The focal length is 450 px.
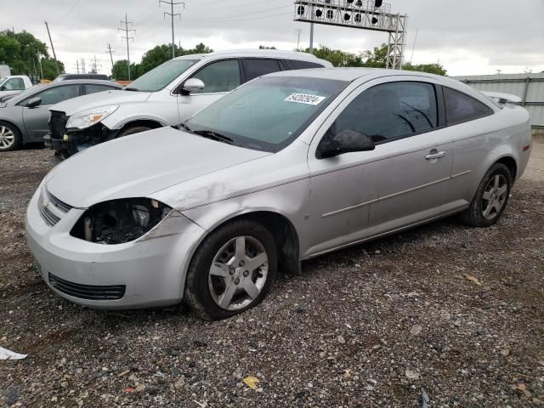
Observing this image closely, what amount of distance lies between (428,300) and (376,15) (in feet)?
109

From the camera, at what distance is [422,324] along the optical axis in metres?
3.06

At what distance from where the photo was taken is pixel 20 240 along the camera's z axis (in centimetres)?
431

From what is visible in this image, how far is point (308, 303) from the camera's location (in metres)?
3.29

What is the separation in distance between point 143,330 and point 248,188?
114 centimetres

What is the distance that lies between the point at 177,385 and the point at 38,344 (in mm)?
970

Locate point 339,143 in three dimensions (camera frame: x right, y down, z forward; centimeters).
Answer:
(48, -43, 322)

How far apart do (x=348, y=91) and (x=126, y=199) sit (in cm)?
191

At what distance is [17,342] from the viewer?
2.77 metres

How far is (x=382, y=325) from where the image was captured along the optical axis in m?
3.04

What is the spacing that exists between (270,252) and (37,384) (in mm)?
1583

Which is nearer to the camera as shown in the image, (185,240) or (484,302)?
(185,240)

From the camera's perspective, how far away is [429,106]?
13.6 ft

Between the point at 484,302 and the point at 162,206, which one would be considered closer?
the point at 162,206

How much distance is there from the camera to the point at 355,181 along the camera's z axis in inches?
137

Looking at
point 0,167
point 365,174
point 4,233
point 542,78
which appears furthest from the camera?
point 542,78

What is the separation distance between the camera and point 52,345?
2.75m

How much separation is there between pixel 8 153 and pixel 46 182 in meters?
7.14

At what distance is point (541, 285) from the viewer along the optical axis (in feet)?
12.1

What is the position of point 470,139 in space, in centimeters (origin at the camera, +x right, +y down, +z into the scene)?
(189, -61, 432)

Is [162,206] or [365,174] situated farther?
[365,174]

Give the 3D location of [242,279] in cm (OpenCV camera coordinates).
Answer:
(-20, 51, 306)

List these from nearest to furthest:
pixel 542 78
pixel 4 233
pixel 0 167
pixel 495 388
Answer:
1. pixel 495 388
2. pixel 4 233
3. pixel 0 167
4. pixel 542 78
